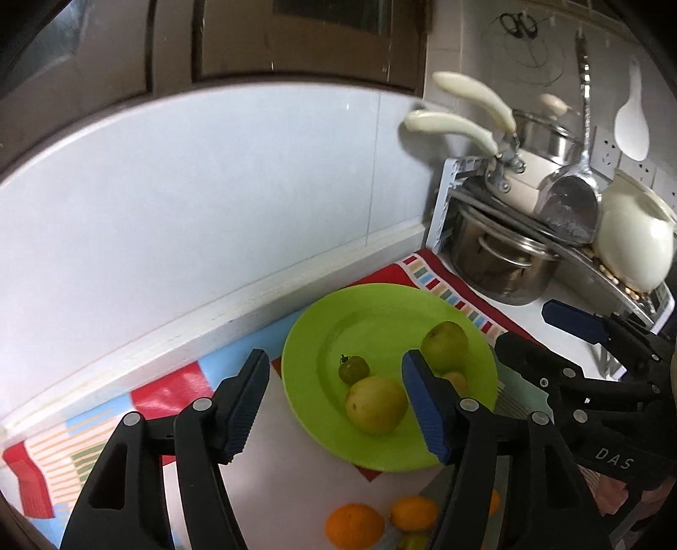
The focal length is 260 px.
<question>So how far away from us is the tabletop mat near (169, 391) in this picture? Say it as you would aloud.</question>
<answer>Twenty centimetres.</answer>
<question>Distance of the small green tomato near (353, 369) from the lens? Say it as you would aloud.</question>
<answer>Twenty-two centimetres.</answer>
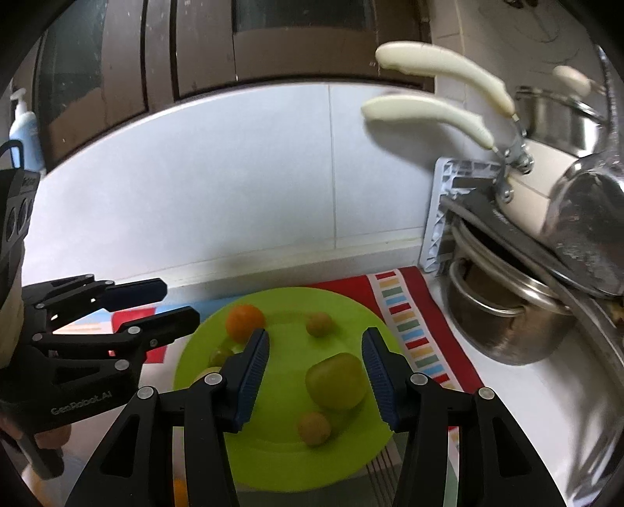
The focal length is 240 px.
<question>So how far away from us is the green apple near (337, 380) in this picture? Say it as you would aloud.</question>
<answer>Sixteen centimetres.</answer>
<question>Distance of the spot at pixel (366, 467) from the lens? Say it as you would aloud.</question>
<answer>Fourteen centimetres.</answer>
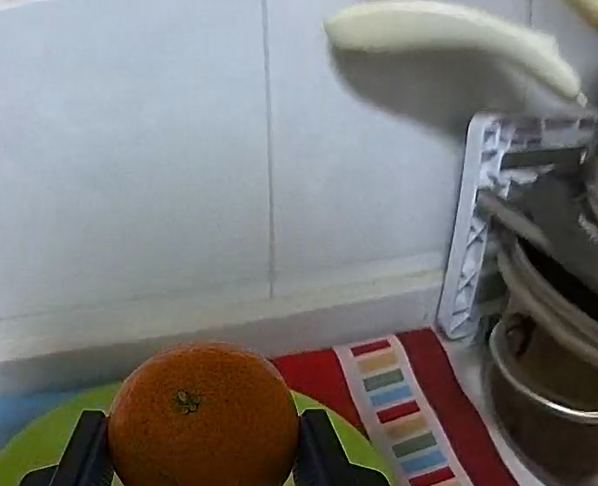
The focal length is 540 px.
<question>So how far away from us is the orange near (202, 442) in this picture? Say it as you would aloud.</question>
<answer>Ten centimetres.</answer>
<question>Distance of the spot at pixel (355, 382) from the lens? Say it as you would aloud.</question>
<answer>Thirty-three centimetres.</answer>
